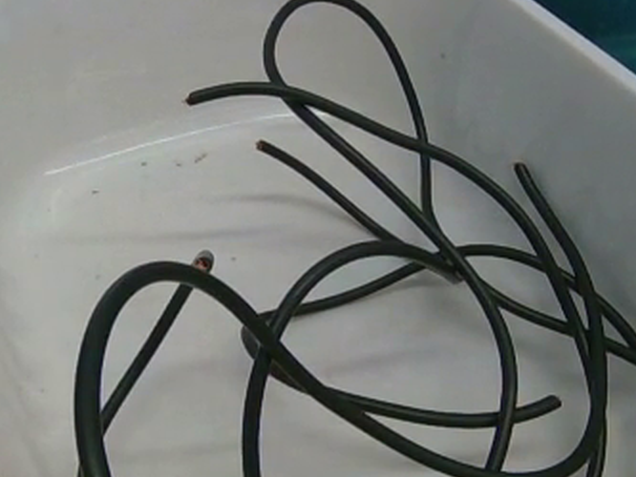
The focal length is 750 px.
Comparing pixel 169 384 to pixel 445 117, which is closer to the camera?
pixel 169 384

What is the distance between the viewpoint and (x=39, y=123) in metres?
0.220

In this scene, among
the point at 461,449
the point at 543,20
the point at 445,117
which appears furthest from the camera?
the point at 445,117

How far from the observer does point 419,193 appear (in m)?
0.246

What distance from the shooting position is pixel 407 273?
0.716 ft

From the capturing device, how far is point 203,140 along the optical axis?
0.830 ft

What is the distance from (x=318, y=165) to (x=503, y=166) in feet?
0.195

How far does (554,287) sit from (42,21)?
0.522 ft

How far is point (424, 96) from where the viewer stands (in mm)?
249

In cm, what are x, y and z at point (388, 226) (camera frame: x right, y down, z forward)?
(2.1, -0.4, 23.5)

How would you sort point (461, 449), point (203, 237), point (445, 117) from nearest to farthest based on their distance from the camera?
1. point (461, 449)
2. point (203, 237)
3. point (445, 117)

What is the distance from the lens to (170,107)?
24.7 cm

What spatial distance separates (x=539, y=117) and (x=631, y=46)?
145 millimetres

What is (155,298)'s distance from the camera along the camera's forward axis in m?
0.206

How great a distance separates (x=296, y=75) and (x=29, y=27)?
90mm

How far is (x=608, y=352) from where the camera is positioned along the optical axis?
19.2 centimetres

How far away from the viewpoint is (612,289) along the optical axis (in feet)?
0.659

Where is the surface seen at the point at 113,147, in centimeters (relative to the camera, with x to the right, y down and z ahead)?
(-6.7, -3.0, 24.1)

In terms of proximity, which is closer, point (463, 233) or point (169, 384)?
point (169, 384)

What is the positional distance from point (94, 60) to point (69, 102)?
0.59 inches

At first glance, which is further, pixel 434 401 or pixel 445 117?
pixel 445 117

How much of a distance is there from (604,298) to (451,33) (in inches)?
3.54

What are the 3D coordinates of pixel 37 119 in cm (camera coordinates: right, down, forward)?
(-8.4, -3.6, 21.9)
